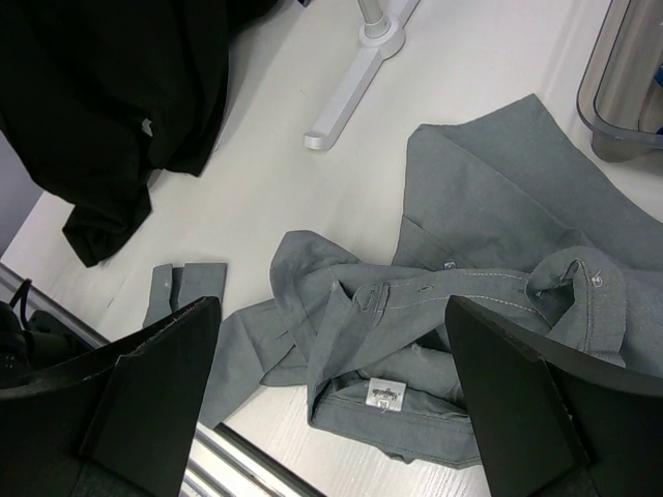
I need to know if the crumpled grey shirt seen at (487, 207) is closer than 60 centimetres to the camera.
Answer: yep
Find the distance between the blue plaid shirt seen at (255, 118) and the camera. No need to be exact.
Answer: I don't see the blue plaid shirt anywhere in the frame.
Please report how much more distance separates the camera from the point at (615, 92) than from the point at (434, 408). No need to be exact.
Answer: By about 11 centimetres.
